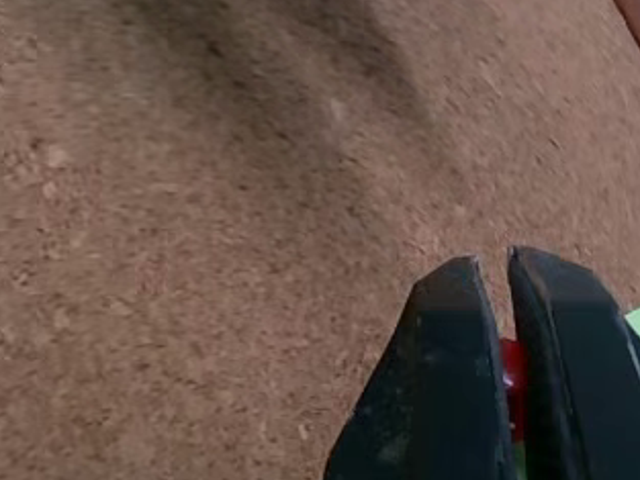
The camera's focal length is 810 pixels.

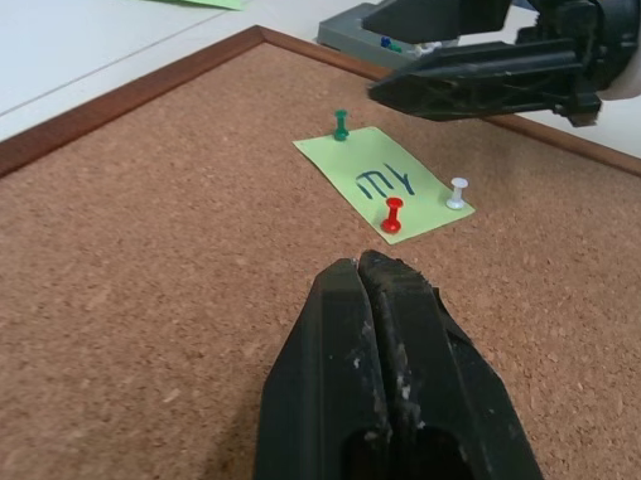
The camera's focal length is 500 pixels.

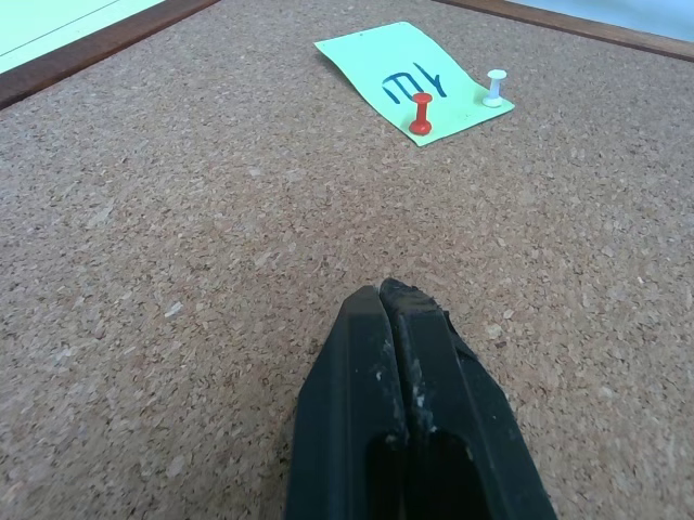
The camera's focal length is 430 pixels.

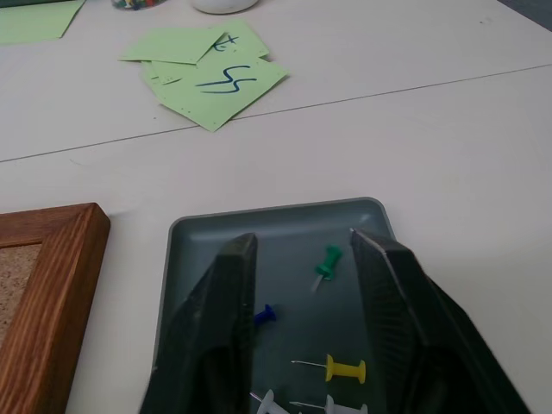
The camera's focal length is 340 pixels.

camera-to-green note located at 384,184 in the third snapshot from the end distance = 22.0 centimeters.
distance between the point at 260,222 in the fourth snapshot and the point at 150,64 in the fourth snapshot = 20.2 centimeters.
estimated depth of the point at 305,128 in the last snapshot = 22.1 centimeters.
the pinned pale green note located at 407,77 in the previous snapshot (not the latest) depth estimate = 17.8 centimeters.
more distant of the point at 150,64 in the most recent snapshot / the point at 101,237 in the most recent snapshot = The point at 150,64 in the most recent snapshot.
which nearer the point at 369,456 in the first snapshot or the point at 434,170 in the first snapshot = The point at 369,456 in the first snapshot.
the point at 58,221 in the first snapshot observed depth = 14.4 centimeters.
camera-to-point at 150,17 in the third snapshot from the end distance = 35.5 centimeters.
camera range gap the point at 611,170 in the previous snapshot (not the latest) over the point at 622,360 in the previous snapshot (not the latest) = 4.6 centimeters.
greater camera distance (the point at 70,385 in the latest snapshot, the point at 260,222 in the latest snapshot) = The point at 260,222 in the latest snapshot.
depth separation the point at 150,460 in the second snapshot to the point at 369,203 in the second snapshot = 9.0 centimeters.
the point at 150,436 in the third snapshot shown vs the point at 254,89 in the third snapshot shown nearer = The point at 150,436 in the third snapshot shown.
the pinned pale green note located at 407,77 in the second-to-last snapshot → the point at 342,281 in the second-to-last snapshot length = 11.0 centimeters.
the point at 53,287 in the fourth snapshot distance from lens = 14.0 centimeters.
